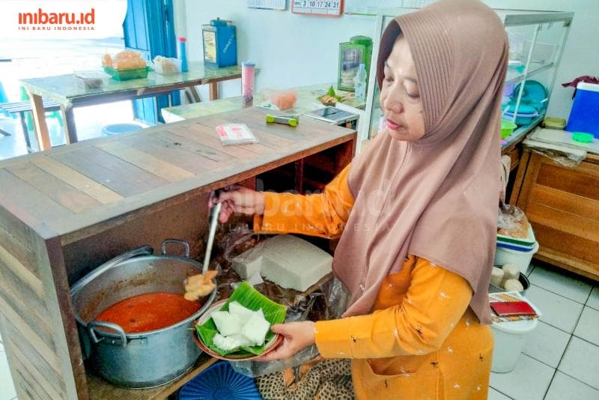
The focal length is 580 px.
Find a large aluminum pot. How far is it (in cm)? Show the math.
Location: (141, 347)
Edge pixels: (133, 387), (141, 248)
Size in the image = sqrt((141 - 133)**2 + (387 - 248)**2) = 139 px
Actual size ~ 27.8 cm
Distance from the camera = focal length * actual size / size in the image = 580 * 27.8 / 139 = 116.0 cm
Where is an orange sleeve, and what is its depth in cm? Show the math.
Location: (401, 320)
Edge pixels: (322, 354), (470, 288)
Size in the image = sqrt((470 - 322)**2 + (354 - 288)**2) = 162 px
Actual size ~ 31.7 cm
Distance from the camera = focal length * actual size / size in the image = 580 * 31.7 / 162 = 113.5 cm
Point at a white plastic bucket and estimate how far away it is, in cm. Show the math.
Location: (510, 343)
Edge pixels: (495, 371), (521, 320)
Size in the image = sqrt((521 - 495)**2 + (371 - 320)**2) = 57 px
Actual size ~ 19.1 cm
Distance from the camera = focal length * actual size / size in the image = 580 * 19.1 / 57 = 194.4 cm
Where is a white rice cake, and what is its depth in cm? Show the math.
Location: (285, 262)
Edge pixels: (233, 259), (331, 264)
Size in the image = sqrt((331 - 233)**2 + (264 - 259)**2) = 98 px
Actual size ~ 24.8 cm
Distance from the camera = focal length * actual size / size in the image = 580 * 24.8 / 98 = 146.8 cm
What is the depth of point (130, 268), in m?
1.289
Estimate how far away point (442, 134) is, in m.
1.121
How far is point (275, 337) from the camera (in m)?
1.208
